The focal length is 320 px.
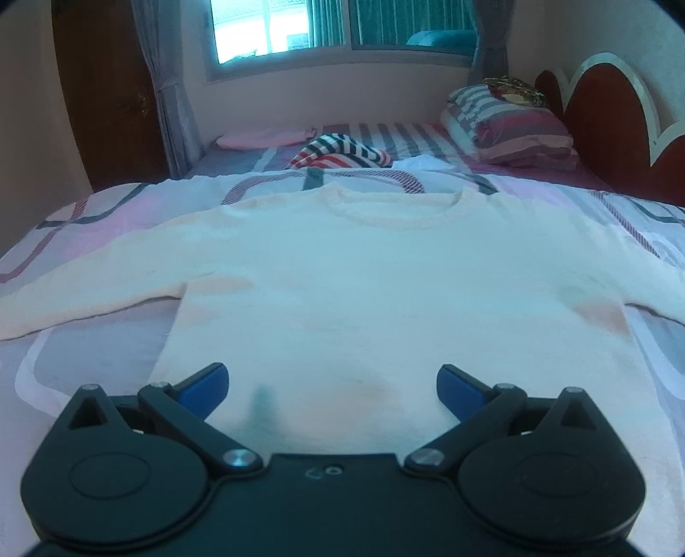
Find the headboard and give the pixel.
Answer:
(600, 116)

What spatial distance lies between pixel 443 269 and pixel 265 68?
1863mm

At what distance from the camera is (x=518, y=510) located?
41mm

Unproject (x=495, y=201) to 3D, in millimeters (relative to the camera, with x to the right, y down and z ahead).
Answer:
(194, -110, 341)

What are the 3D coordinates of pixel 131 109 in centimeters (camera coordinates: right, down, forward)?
(-134.8, -121.1, 153.8)

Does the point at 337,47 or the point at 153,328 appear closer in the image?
the point at 153,328

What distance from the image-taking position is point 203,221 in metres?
0.347

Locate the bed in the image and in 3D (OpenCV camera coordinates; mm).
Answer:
(86, 342), at (-219, 44, 216)

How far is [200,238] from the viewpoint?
0.319 metres

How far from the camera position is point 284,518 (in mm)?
45

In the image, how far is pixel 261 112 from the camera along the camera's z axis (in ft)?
5.440

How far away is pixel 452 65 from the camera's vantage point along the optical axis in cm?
142.6

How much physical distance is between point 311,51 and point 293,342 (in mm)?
1888

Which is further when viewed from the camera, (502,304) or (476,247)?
(476,247)

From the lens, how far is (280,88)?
1567mm

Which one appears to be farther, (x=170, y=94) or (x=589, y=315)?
(x=170, y=94)

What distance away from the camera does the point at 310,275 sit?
263mm

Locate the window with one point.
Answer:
[300,25]

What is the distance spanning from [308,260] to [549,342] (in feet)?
0.686

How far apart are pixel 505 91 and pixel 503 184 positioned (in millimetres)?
1223
